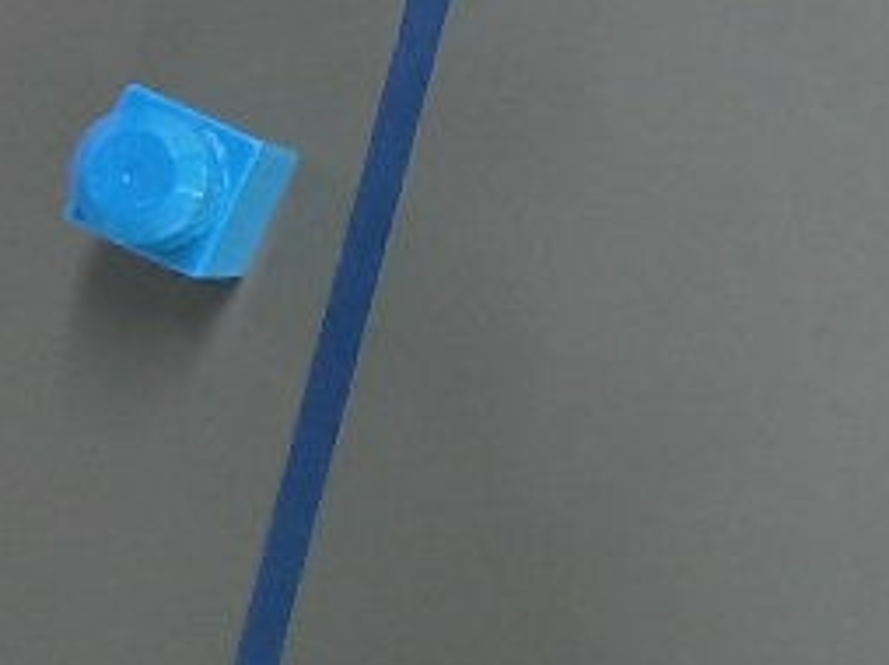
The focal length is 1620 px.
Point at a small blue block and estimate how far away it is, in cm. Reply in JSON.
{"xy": [166, 180], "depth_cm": 31.9}
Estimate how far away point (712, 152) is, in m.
0.38
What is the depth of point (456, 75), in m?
0.38
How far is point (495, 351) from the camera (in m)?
0.37
